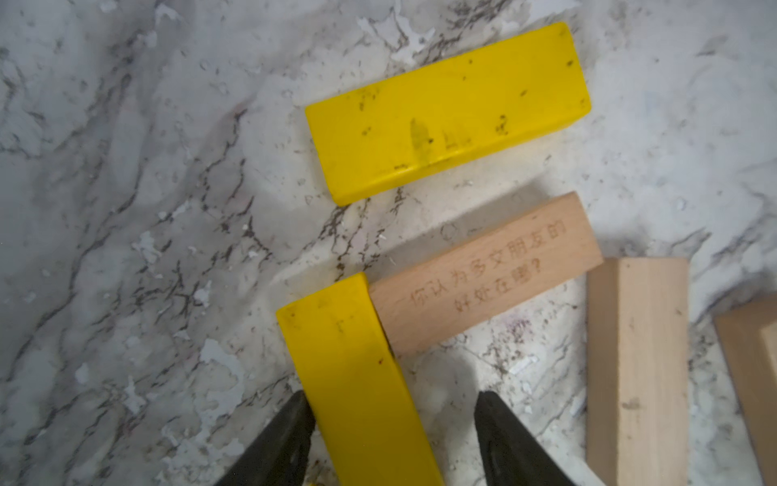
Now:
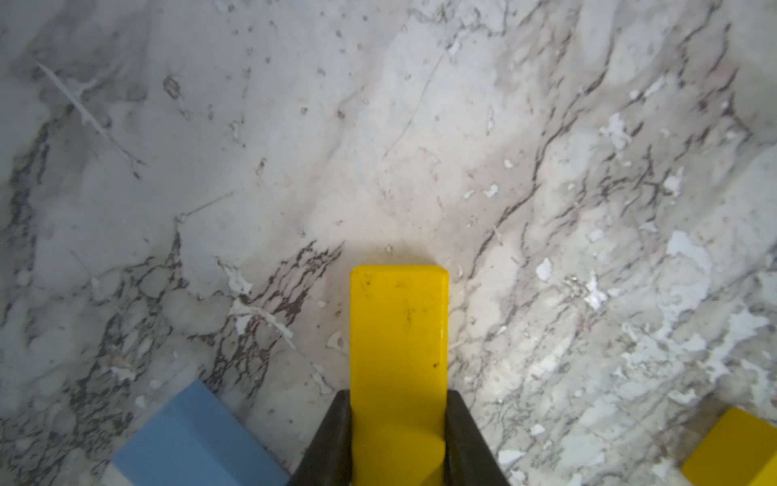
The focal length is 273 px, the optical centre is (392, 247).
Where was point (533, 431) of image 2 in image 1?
out of view
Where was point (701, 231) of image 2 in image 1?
[231, 339]
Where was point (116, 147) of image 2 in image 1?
out of view
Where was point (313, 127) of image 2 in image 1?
out of view
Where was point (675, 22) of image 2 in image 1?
[196, 155]
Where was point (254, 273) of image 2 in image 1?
out of view
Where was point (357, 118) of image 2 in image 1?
out of view
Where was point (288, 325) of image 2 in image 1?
out of view
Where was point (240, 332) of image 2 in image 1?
out of view
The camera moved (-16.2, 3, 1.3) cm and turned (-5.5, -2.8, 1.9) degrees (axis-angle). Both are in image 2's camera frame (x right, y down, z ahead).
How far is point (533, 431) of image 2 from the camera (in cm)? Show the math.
Same point in image 1: out of view, so can't triangulate
Estimated depth ≈ 10.2 cm
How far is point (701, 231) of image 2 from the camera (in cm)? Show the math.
Same point in image 1: (231, 339)
Lens distortion: small
Without the rotation = (231, 339) rotated by (5.5, 2.8, -1.9) degrees = (255, 313)
Disparity in x = 255 - 701 = -446 px
Pixels from centre = 255 - 392 = -137 px
Depth = (focal length · move right - pixels from centre · move ahead) / disparity = (273 · (-16.2) - (-137) · 1.3) / (-446) = (-4422.6 - (-178.1)) / (-446) = -4244.5 / (-446) = 9.5 cm
